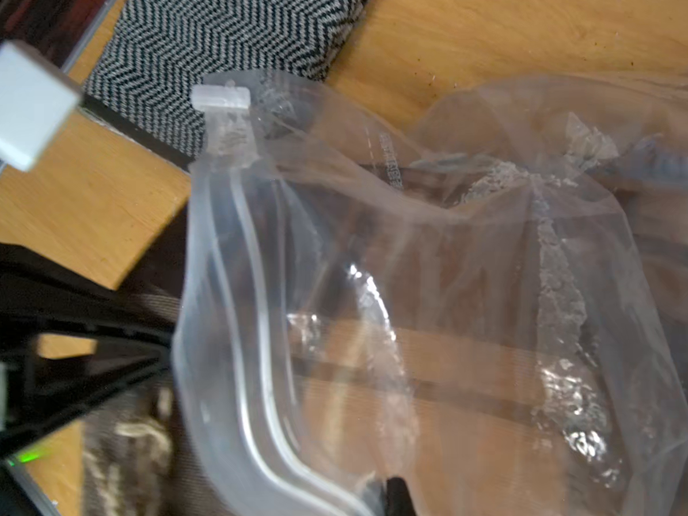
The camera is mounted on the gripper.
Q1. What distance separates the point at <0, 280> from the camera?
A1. In this image, the depth of the point at <0, 280> is roughly 5.3 inches.

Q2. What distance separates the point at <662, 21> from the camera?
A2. In this image, the depth of the point at <662, 21> is roughly 12.2 inches.

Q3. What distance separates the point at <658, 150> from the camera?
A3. In this image, the depth of the point at <658, 150> is roughly 10.6 inches.

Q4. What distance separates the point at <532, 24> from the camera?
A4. In this image, the depth of the point at <532, 24> is roughly 13.3 inches.

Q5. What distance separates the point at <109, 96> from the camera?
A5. In this image, the depth of the point at <109, 96> is roughly 16.0 inches.

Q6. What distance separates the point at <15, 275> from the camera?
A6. In this image, the depth of the point at <15, 275> is roughly 5.5 inches.

